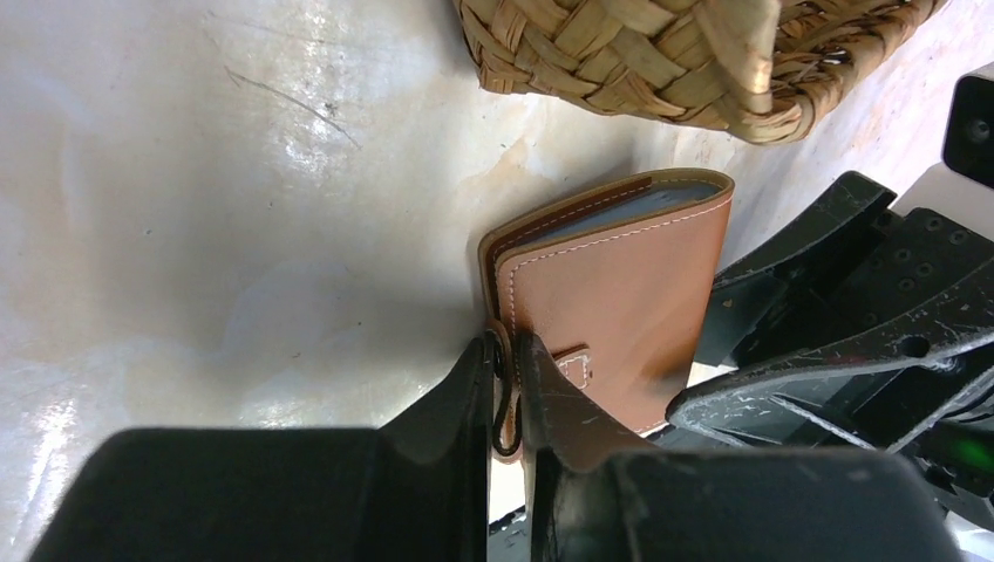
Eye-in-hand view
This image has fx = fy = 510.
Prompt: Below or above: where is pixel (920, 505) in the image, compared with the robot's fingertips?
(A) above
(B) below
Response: B

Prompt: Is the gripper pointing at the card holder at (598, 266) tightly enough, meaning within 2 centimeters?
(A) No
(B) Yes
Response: A

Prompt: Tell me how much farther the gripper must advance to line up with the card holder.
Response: 1.0 centimeters

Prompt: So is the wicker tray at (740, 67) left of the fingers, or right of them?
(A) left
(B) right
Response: B

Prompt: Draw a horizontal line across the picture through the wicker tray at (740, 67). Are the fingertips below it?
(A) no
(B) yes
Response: B

